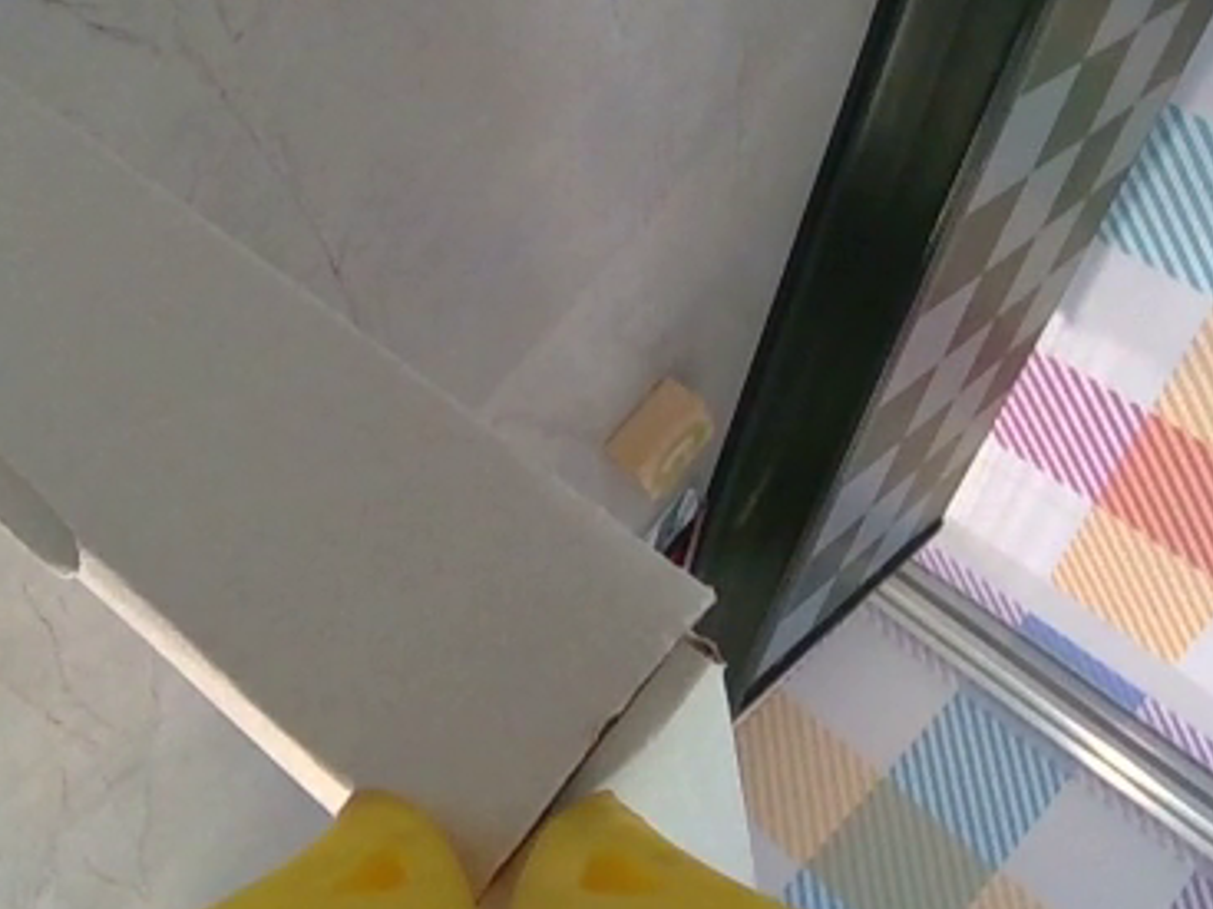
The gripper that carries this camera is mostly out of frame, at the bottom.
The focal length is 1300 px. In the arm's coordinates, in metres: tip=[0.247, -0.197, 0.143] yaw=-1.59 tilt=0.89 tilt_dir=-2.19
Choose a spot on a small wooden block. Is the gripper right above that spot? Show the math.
Small wooden block: pixel (665, 434)
Going straight down, the gripper lands at: (199, 604)
Gap right in the picture ≈ 0.183 m
Gap up in the picture ≈ -0.221 m, ignoring height (the point only appears above the landing spot because of the viewpoint)
Picture right, in the arm's axes = (cos(yaw), sin(yaw)) = (cos(-1.59), sin(-1.59)) = (-0.019, -1.000)
Picture up, in the arm's axes = (-sin(yaw), cos(yaw)) = (1.000, -0.019)
Move = gap right × picture right + gap up × picture up = 0.183 × (-0.019, -1.000) + (-0.221) × (1.000, -0.019) = (-0.224, -0.179) m
New position = tip + move = (0.247, -0.197) + (-0.224, -0.179) = (0.023, -0.376) m
Length of the move = √((-0.224)² + (-0.179)²) = 0.287 m
Lined up (within 0.02 m)? 0.287 ≥ 0.02, so no
